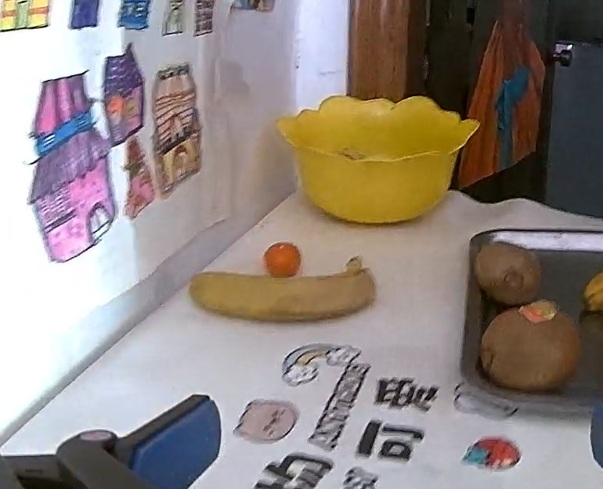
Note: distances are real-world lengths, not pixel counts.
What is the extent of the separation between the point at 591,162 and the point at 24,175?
6.394 feet

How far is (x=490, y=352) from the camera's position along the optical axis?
1.056 feet

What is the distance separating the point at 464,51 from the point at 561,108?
3.385ft

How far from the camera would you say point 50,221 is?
32.4 centimetres

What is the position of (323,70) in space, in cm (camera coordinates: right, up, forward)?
(2.3, 22.2, 72.3)

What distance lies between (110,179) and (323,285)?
16.7 cm

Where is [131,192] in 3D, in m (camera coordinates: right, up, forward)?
(-0.121, 0.036, 0.399)

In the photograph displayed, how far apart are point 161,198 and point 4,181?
167 mm

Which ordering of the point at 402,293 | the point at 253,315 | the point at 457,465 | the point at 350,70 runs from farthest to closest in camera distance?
the point at 350,70 > the point at 402,293 > the point at 253,315 > the point at 457,465

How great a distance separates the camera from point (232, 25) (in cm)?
53.5

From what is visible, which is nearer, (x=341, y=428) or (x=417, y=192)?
(x=341, y=428)

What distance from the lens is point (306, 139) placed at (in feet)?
2.209

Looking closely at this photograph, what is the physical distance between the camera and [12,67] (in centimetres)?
27.7

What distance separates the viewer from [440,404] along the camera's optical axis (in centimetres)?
32.0

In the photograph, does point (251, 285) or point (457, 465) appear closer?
point (457, 465)

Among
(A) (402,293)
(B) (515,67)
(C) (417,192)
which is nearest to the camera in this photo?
(A) (402,293)

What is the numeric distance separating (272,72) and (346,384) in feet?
1.386

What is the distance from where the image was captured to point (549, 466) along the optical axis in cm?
26.1

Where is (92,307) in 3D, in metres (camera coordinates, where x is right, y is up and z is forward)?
(-0.136, -0.039, 0.357)

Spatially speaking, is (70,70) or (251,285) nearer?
(70,70)

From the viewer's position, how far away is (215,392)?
13.37 inches

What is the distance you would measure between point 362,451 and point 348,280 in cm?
16.3

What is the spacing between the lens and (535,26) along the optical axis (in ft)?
4.188
